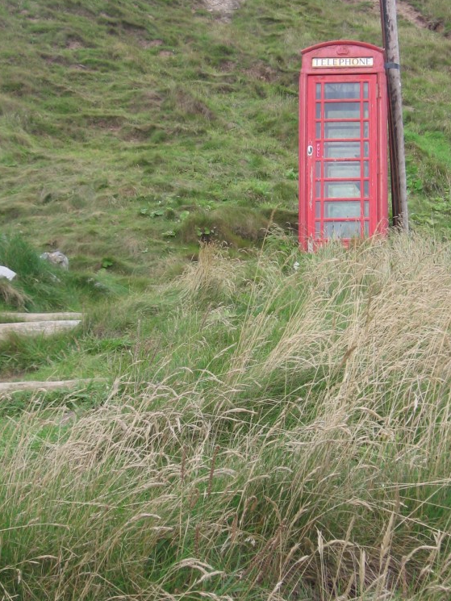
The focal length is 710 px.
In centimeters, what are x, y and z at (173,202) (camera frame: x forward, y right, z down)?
(1065, -77, -148)

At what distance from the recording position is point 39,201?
10983 mm

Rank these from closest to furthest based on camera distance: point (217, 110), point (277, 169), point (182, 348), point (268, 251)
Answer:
point (182, 348), point (268, 251), point (277, 169), point (217, 110)

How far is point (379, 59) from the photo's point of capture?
8.63 metres

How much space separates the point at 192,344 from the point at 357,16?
2175cm

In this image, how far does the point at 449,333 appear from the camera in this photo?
10.6 ft

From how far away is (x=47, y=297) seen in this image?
246 inches

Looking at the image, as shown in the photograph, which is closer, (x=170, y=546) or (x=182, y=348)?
(x=170, y=546)

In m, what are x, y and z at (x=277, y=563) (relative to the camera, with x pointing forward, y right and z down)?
(2.12, 0.15, 0.77)

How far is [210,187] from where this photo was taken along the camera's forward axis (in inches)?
448

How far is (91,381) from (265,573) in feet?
4.95

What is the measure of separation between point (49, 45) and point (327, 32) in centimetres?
815

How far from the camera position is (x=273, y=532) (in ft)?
7.41

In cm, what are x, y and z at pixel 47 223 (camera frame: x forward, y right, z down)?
(999, -250, -109)

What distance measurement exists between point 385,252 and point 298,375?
2192mm

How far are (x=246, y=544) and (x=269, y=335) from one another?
1.58 m

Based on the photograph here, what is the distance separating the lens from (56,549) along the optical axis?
6.77 ft

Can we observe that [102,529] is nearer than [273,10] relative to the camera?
Yes

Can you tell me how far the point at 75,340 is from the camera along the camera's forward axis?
181 inches

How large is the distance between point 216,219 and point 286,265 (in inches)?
164

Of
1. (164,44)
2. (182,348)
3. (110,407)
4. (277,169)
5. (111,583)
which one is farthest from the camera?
(164,44)

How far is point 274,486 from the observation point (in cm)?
237

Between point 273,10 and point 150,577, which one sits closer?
point 150,577
